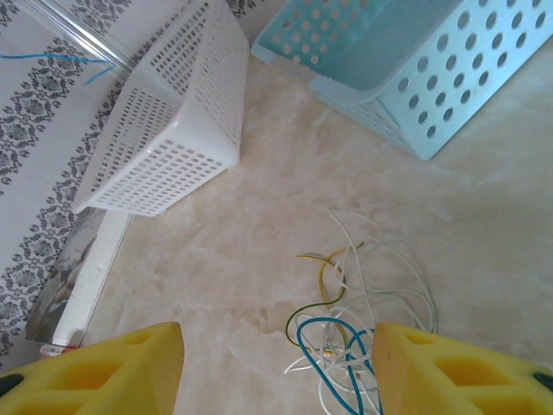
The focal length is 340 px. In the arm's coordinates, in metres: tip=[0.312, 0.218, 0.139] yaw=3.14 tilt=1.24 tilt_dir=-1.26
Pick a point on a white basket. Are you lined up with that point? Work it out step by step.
White basket: at (169, 137)
Where the gripper would land if it went straight down: (449, 399)
Offset right in the picture ≈ -0.161 m
Offset up in the picture ≈ 0.236 m
Picture right, in the arm's axes = (cos(yaw), sin(yaw)) = (cos(3.14), sin(3.14)) = (-1.000, 0.002)
Picture up, in the arm's axes = (-sin(yaw), cos(yaw)) = (-0.002, -1.000)
Move = offset right × picture right + offset up × picture up = -0.161 × (-1.000, 0.002) + 0.236 × (-0.002, -1.000) = (0.161, -0.236) m
Goal = tip + move = (0.312, 0.218) + (0.161, -0.236) = (0.473, -0.018) m
Distance to move = √(0.161² + (-0.236)²) = 0.286 m
Lined up (within 0.02 m)? 0.286 ≥ 0.02, so no
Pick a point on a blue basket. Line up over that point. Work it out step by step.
Blue basket: at (409, 68)
Where the gripper would land if it went straight down: (449, 399)
Offset right in the picture ≈ 0.054 m (measured in the arm's xy plane; from this camera angle, the point appears left of the landing spot)
Offset up in the picture ≈ 0.143 m
Picture right, in the arm's axes = (cos(yaw), sin(yaw)) = (cos(3.14), sin(3.14)) = (-1.000, 0.002)
Picture up, in the arm's axes = (-sin(yaw), cos(yaw)) = (-0.002, -1.000)
Move = offset right × picture right + offset up × picture up = 0.054 × (-1.000, 0.002) + 0.143 × (-0.002, -1.000) = (-0.054, -0.143) m
Goal = tip + move = (0.312, 0.218) + (-0.054, -0.143) = (0.258, 0.075) m
Distance to move = √((-0.054)² + (-0.143)²) = 0.153 m
Lined up before the move (within 0.02 m)? 0.153 ≥ 0.02, so no
